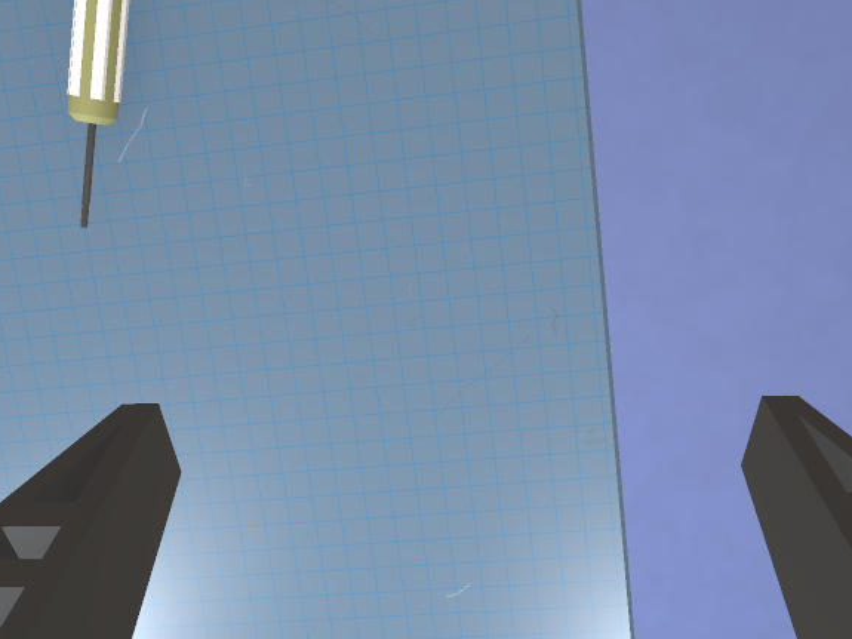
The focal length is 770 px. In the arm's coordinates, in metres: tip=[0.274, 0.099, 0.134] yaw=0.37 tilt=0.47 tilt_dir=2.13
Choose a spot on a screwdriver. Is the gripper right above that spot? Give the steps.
Screwdriver: pixel (98, 40)
Going straight down, the gripper lands at: (511, 241)
Gap right in the picture: about -0.164 m
Gap up in the picture: about 0.084 m
Picture right, in the arm's axes = (cos(yaw), sin(yaw)) = (cos(0.37), sin(0.37)) = (0.932, 0.362)
Picture up, in the arm's axes = (-sin(yaw), cos(yaw)) = (-0.362, 0.932)
Move = gap right * picture right + gap up * picture up = -0.164 * (0.932, 0.362) + 0.084 * (-0.362, 0.932) = (-0.183, 0.019) m
New position = tip + move = (0.274, 0.099) + (-0.183, 0.019) = (0.091, 0.118) m
Distance to move = sqrt((-0.183)^2 + 0.019^2) = 0.184 m
Lined up (within 0.02 m)? 0.184 >= 0.02, so no
